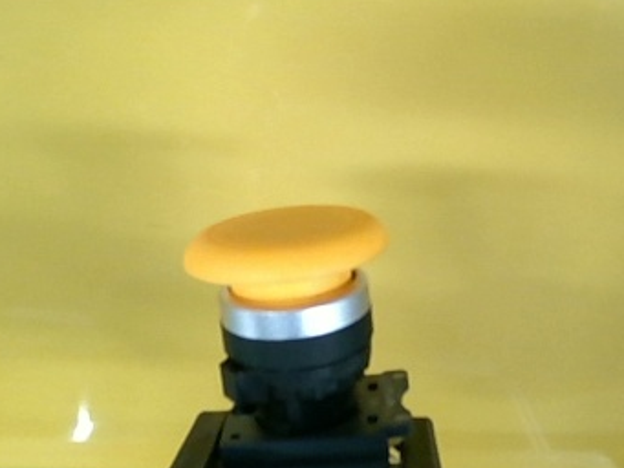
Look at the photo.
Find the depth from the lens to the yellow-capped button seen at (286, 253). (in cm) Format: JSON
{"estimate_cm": 13.3}
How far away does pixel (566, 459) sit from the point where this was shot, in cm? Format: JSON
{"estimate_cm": 27.0}
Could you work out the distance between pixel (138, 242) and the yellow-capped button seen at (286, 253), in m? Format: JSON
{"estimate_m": 0.111}
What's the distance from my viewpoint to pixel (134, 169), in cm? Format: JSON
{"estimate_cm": 22.1}
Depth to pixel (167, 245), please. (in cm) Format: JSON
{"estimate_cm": 23.2}
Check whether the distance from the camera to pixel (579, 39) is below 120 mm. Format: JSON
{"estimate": false}
